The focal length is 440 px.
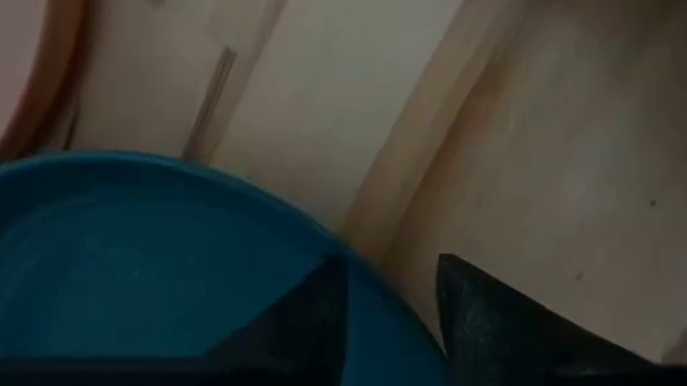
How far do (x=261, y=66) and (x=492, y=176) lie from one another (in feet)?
0.229

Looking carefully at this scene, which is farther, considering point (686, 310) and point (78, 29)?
point (78, 29)

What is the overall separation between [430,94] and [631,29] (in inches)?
1.97

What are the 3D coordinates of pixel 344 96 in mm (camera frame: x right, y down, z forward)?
(0, -26, 120)

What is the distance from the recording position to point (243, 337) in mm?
66

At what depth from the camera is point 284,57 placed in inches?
4.80

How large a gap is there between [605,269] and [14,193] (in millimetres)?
166

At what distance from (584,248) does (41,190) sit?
152 millimetres

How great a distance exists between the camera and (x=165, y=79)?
0.426 feet

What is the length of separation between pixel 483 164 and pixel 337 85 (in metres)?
0.044

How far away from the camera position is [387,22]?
0.378 ft

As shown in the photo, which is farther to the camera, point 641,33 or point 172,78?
point 172,78

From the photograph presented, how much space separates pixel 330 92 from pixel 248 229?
44mm

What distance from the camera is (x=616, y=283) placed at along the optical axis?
112 millimetres

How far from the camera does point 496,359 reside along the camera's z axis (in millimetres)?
71

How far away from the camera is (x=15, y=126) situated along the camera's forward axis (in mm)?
132

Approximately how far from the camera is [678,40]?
0.334 ft

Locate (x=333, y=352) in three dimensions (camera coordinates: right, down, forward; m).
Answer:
(-0.002, 0.030, 0.082)

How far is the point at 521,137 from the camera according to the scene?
0.112m

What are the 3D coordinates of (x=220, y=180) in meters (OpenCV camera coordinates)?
(-0.032, -0.003, 0.117)
